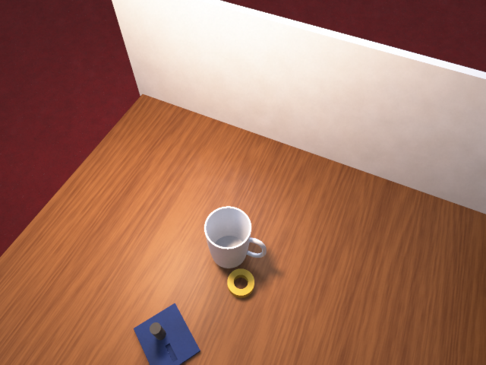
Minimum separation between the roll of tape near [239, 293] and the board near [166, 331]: 4.4 inches
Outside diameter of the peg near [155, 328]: 0.8 inches
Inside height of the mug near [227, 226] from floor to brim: 5.0 inches
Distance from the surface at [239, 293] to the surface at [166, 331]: 6.7 inches
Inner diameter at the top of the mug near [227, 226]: 3.6 inches
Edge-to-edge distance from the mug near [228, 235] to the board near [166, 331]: 4.9 inches
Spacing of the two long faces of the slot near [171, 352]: 0.4 inches
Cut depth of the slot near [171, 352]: 0.3 inches
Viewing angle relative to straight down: 33°
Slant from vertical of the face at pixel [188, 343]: 90°
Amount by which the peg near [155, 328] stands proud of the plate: 2.4 inches
